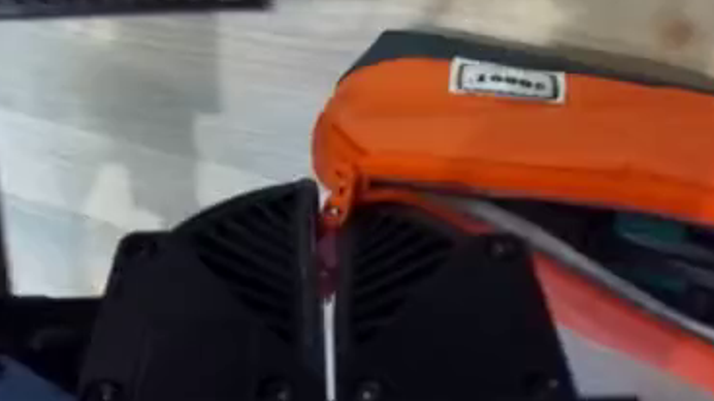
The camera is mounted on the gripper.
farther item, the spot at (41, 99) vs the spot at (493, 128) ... The spot at (41, 99).
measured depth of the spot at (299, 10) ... 12.2 inches.
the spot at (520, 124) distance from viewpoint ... 8.5 inches.
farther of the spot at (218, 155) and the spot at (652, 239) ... The spot at (218, 155).
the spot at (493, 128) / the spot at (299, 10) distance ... 5.3 inches.
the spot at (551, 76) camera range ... 9.5 inches.
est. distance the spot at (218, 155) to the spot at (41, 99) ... 4.1 inches.
